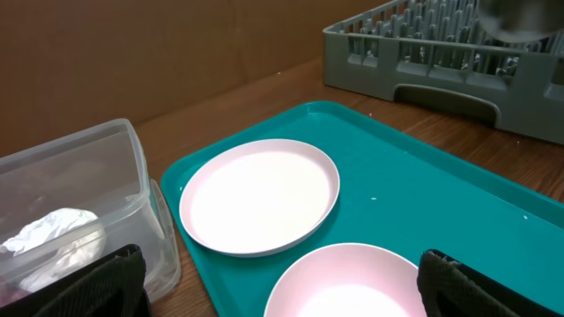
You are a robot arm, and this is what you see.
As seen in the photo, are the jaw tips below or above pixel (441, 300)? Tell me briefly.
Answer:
In the photo, the jaw tips are above pixel (441, 300).
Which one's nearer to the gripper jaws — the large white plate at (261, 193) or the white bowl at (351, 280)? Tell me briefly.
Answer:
Looks like the white bowl.
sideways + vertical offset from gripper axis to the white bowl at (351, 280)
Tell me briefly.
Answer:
You'd move 0.055 m to the right and 0.114 m down.
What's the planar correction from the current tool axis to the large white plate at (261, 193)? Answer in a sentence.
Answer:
The gripper should go 0.026 m to the left and 0.118 m down.
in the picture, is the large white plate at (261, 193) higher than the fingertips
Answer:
Yes.
